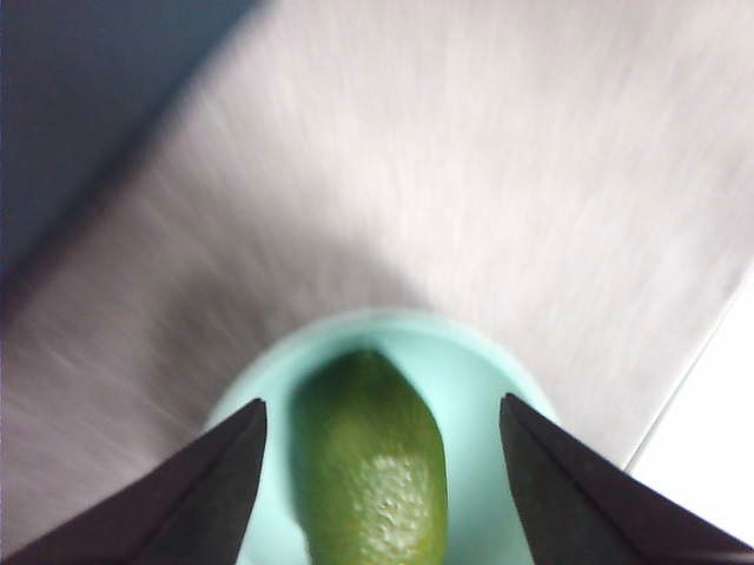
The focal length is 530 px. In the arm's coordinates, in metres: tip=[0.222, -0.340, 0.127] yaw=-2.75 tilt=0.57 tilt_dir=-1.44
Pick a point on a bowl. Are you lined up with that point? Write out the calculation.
Bowl: at (460, 371)
Where the gripper would land: (361, 404)
Error right in the image ≈ 0.039 m
Error up in the image ≈ 0.011 m
Image right, in the arm's axes = (cos(yaw), sin(yaw)) = (cos(-2.75), sin(-2.75)) = (-0.924, -0.382)
Image up, in the arm's axes = (-sin(yaw), cos(yaw)) = (0.382, -0.924)
Move = error right × image right + error up × image up = 0.039 × (-0.924, -0.382) + 0.011 × (0.382, -0.924) = (-0.032, -0.025) m
Goal = tip + move = (0.222, -0.340) + (-0.032, -0.025) = (0.190, -0.365) m
Distance to move = √((-0.032)² + (-0.025)²) = 0.041 m
Lined up (within 0.02 m)? 0.041 ≥ 0.02, so no
